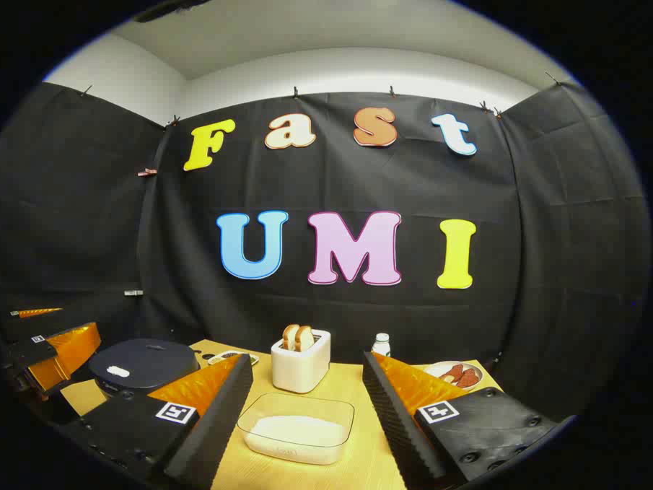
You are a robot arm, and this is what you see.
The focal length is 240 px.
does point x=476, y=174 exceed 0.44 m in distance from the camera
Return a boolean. True
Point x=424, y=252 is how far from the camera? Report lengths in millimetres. Roughly 840 mm.
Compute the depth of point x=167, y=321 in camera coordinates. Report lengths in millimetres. Its depth is about 813 mm.
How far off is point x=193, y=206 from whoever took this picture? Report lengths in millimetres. 960 mm.
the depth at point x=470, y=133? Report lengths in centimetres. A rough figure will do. 88 cm.
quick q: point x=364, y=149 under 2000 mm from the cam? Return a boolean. True
